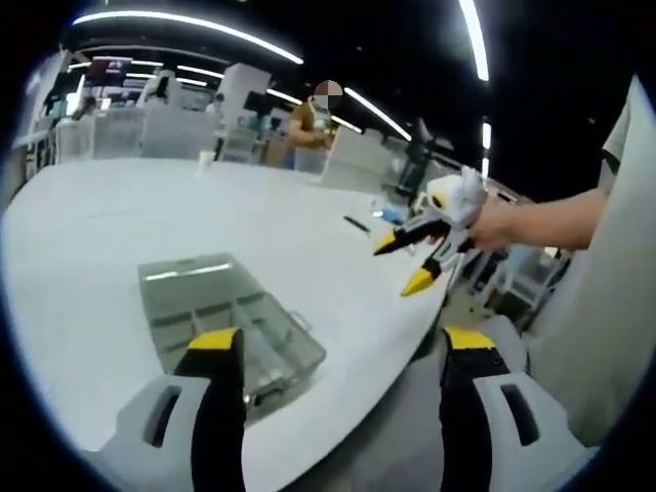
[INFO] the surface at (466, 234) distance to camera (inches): 11.1
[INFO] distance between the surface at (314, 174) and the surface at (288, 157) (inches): 9.5
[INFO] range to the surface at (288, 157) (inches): 60.7
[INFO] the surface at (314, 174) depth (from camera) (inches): 62.0
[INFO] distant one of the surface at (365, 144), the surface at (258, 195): surface at (365, 144)
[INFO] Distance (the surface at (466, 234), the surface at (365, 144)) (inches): 47.8
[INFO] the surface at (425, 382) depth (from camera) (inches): 9.1
